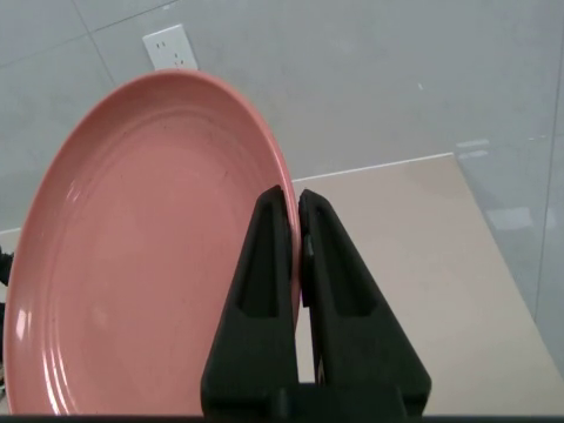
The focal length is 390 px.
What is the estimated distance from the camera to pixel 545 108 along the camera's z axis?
26.12 inches

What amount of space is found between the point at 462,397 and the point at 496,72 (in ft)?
1.711

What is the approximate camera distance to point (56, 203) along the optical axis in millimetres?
177

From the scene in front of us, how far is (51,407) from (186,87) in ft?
0.485

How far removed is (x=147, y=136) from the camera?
0.164 metres

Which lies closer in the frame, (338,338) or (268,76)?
(338,338)

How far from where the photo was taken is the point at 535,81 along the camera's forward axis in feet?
2.100

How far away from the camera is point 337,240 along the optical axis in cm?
9.7

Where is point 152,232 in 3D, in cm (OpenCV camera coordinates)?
(-5.6, 0.9, 16.2)

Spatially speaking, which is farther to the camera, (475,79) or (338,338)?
(475,79)

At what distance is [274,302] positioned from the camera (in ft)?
0.272

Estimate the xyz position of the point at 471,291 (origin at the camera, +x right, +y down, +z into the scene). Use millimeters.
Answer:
(222, 95, 459)

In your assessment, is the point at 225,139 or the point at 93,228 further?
the point at 93,228

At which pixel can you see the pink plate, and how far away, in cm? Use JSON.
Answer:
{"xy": [139, 259], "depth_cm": 16.3}

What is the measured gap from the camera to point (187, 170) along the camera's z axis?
0.508 ft

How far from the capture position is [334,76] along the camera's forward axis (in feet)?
2.227

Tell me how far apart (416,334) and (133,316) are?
0.357 meters

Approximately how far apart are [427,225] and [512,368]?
0.247 metres
